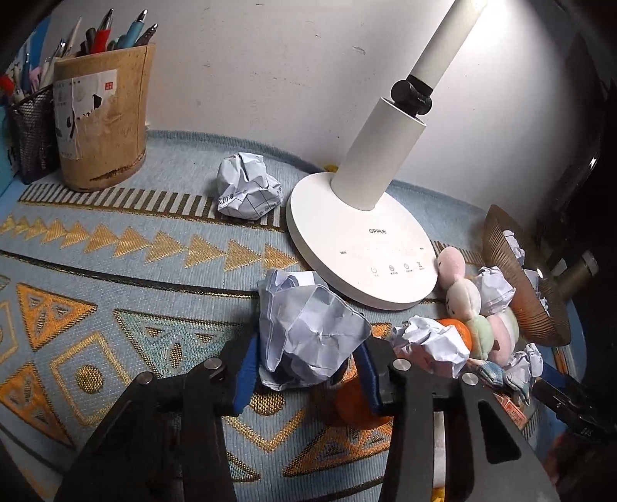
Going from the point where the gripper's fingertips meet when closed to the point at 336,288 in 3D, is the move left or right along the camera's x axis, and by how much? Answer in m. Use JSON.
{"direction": "right", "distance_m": 0.021}

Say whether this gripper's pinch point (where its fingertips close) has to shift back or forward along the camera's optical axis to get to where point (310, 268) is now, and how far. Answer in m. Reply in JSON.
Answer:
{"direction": "forward", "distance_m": 0.042}

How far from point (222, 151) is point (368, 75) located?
0.17 m

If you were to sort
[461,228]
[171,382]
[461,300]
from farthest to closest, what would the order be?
[461,228]
[461,300]
[171,382]

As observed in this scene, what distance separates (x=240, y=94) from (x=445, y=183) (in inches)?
11.89

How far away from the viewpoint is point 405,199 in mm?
300

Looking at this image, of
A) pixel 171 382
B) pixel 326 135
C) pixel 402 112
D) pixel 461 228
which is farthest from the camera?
pixel 461 228

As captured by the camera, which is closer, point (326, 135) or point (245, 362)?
point (245, 362)

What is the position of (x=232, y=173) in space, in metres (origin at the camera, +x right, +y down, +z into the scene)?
(-0.054, -0.062, 0.160)

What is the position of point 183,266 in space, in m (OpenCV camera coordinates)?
(-0.078, 0.005, 0.137)

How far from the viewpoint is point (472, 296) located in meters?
0.16

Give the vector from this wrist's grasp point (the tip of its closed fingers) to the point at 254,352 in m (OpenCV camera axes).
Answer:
(-0.021, 0.005, -0.039)

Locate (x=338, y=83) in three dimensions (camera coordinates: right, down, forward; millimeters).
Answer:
(33, -173, 188)

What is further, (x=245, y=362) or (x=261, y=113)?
(x=261, y=113)

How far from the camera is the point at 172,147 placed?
20.2 cm

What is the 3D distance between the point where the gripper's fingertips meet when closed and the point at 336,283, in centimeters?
4.1

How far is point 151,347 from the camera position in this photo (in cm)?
10.0

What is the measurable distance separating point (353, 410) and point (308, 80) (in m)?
0.26

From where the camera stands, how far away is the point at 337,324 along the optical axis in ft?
0.30

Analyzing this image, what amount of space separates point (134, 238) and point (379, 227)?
0.665 ft

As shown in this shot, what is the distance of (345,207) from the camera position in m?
0.21

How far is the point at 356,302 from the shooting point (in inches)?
6.67

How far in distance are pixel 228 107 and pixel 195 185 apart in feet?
0.30

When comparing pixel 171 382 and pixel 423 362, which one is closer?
pixel 171 382

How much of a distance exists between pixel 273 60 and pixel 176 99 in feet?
0.34

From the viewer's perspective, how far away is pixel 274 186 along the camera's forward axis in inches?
7.55

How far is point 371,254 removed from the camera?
0.18m
